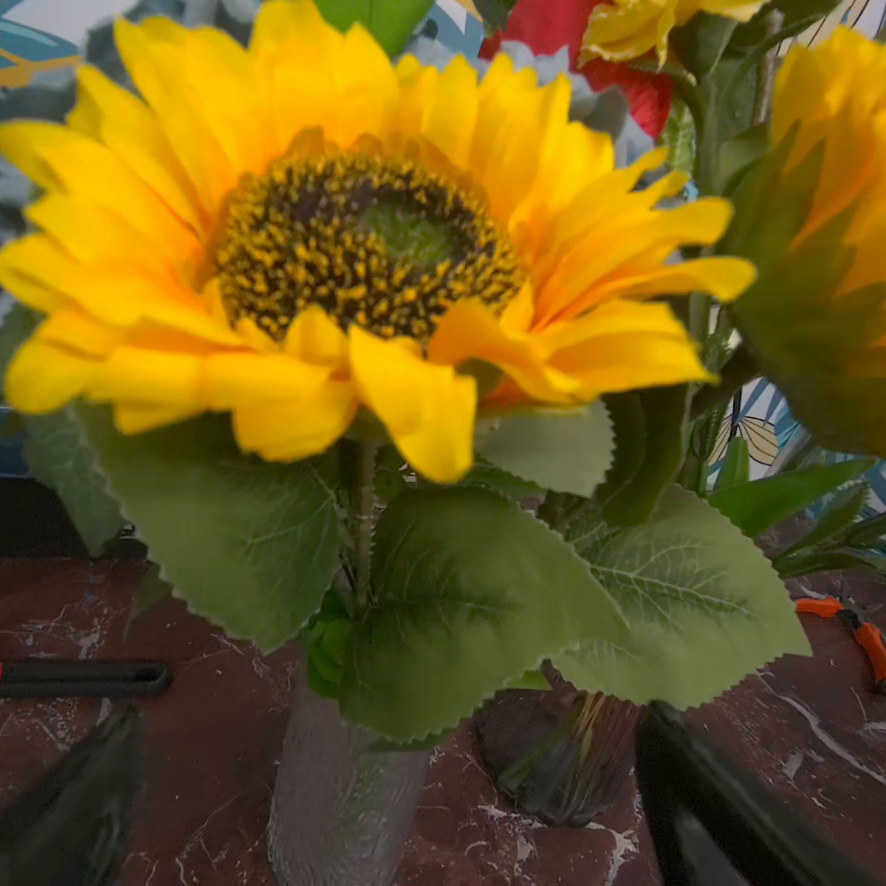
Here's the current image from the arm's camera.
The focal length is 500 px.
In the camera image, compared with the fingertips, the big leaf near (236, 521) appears higher.
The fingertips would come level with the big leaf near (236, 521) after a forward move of 19 mm.
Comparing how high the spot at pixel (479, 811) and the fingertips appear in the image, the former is lower.
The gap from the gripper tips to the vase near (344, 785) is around 152 mm.
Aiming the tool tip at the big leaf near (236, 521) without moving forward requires 31 mm left and 30 mm up.
